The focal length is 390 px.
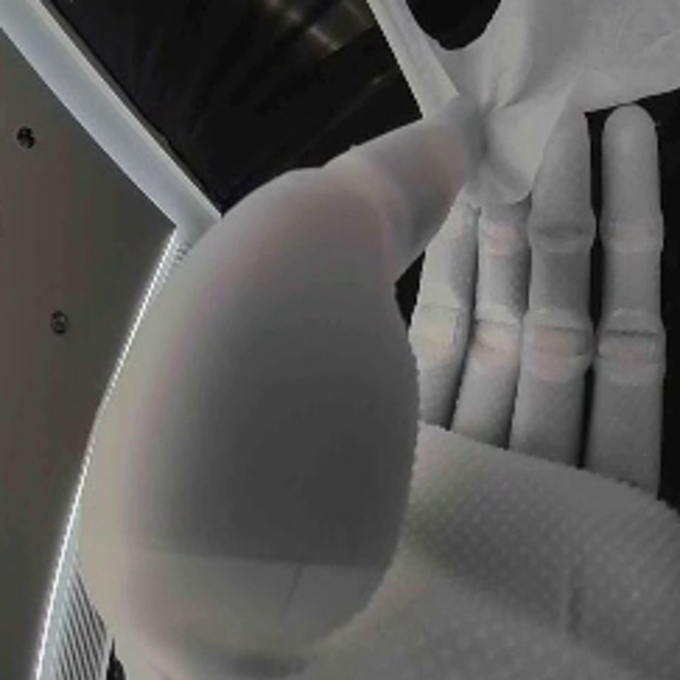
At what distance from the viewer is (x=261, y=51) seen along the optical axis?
1.138 m

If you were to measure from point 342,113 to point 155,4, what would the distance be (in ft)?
2.568

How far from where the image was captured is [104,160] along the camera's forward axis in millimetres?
1267

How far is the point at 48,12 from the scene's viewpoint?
3.540 feet

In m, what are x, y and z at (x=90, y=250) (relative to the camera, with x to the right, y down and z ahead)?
(-0.895, -0.217, 1.196)

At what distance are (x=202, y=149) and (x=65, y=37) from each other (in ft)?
2.420

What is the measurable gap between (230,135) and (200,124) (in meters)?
0.142

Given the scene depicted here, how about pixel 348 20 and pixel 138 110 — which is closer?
pixel 348 20

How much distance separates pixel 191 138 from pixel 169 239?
1.178 ft

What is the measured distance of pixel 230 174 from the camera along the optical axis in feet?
5.095

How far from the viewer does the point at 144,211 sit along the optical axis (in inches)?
54.56

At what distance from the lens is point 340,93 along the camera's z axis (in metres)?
1.199

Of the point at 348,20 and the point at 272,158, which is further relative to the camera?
the point at 272,158

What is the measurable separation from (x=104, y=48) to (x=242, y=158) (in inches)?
28.34

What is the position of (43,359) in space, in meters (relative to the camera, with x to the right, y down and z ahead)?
(-0.941, 0.094, 1.027)

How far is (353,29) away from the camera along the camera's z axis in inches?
40.62

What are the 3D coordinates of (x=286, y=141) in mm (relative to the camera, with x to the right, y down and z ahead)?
(-213, -605, 1375)

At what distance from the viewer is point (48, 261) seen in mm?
1070

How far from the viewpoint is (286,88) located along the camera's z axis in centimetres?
122.1

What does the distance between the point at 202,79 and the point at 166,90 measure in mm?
194
